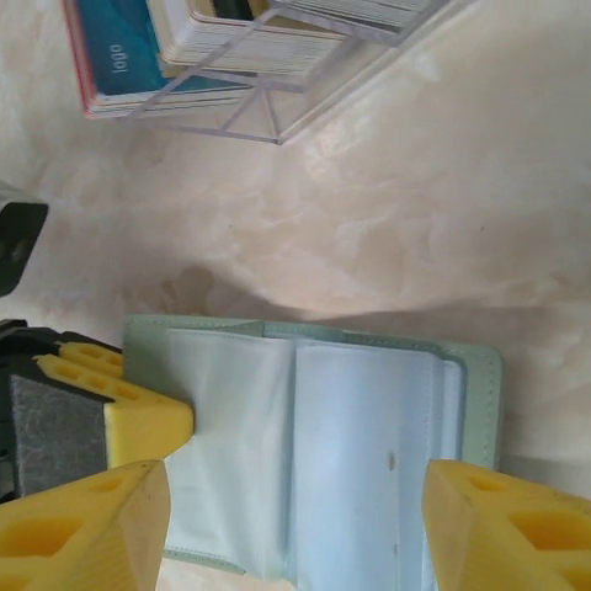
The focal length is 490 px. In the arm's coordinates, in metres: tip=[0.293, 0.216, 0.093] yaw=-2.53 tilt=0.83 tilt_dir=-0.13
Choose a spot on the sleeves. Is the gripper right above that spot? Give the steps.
Sleeves: at (307, 456)
Where the gripper would land: (451, 423)
Gap right in the image ≈ -0.057 m
Gap up in the image ≈ -0.019 m
Image right, in the arm's axes = (cos(yaw), sin(yaw)) = (cos(-2.53), sin(-2.53)) = (-0.819, -0.574)
Image up, in the arm's axes = (-sin(yaw), cos(yaw)) = (0.574, -0.819)
Move = gap right × image right + gap up × image up = -0.057 × (-0.819, -0.574) + (-0.019) × (0.574, -0.819) = (0.036, 0.048) m
Target = tip + move = (0.293, 0.216) + (0.036, 0.048) = (0.329, 0.264) m
Distance to move = √(0.036² + 0.048²) = 0.060 m
Lined up (within 0.02 m)? 0.060 ≥ 0.02, so no
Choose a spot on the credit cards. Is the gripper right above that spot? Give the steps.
Credit cards: at (127, 49)
Where the gripper would land: (451, 423)
Gap right in the image ≈ -0.084 m
Gap up in the image ≈ 0.126 m
Image right, in the arm's axes = (cos(yaw), sin(yaw)) = (cos(-2.53), sin(-2.53)) = (-0.819, -0.574)
Image up, in the arm's axes = (-sin(yaw), cos(yaw)) = (0.574, -0.819)
Move = gap right × image right + gap up × image up = -0.084 × (-0.819, -0.574) + 0.126 × (0.574, -0.819) = (0.141, -0.055) m
Target = tip + move = (0.293, 0.216) + (0.141, -0.055) = (0.434, 0.161) m
Distance to move = √(0.141² + (-0.055)²) = 0.151 m
Lined up (within 0.02 m)? 0.151 ≥ 0.02, so no
